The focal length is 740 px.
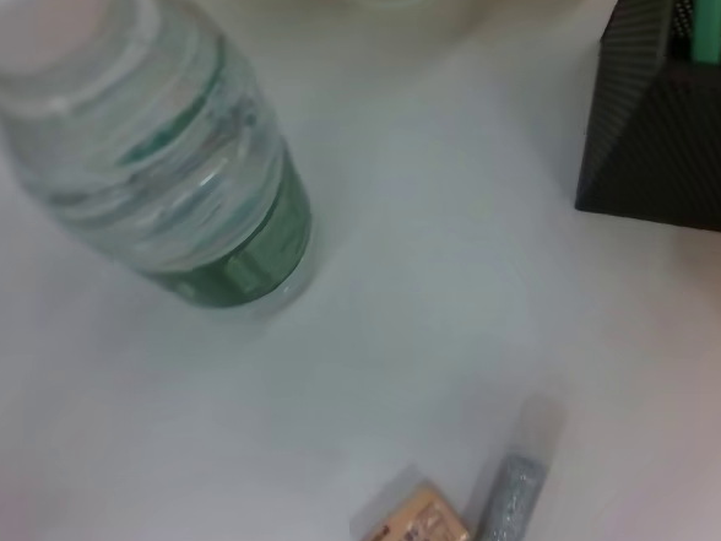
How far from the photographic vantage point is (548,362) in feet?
0.853

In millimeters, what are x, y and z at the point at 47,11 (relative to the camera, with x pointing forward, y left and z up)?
(113, 47, 39)

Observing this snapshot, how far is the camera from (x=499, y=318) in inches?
10.44

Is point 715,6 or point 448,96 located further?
point 448,96

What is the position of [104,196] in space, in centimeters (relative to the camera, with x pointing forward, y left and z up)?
(15.6, 5.3, 1.5)

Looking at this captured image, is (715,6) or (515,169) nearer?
(715,6)

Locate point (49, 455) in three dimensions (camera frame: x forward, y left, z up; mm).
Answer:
(265, 110, -66)

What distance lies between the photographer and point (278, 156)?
19.5 centimetres

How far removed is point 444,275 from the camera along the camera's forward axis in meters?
0.270

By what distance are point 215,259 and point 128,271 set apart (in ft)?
0.323

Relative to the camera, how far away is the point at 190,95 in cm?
15.2

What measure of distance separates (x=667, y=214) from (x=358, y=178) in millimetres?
110

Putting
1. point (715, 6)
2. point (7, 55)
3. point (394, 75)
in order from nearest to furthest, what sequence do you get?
point (7, 55) < point (715, 6) < point (394, 75)

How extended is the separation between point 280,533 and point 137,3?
0.595ft

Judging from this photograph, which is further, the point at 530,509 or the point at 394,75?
the point at 394,75

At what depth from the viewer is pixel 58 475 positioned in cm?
26.3

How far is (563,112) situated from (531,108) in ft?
0.039

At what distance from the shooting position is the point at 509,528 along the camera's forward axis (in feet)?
0.781

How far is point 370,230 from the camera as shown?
277 millimetres

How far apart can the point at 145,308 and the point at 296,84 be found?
0.343ft

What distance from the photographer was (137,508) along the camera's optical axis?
0.847ft

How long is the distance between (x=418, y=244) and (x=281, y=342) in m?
0.062

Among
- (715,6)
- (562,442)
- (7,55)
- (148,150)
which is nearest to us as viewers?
(7,55)
